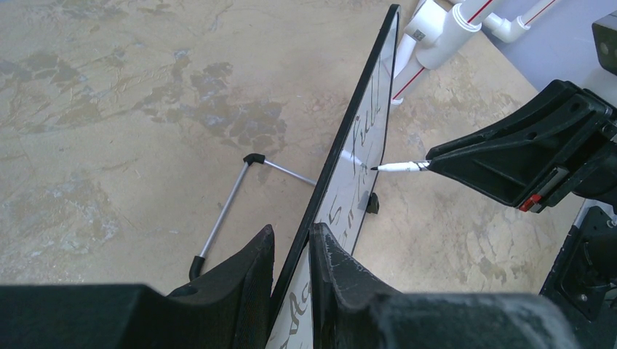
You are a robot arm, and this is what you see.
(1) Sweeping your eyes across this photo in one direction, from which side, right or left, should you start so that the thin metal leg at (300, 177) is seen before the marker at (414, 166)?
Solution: Left.
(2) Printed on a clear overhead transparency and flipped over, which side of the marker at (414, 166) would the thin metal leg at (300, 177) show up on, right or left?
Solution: Right.
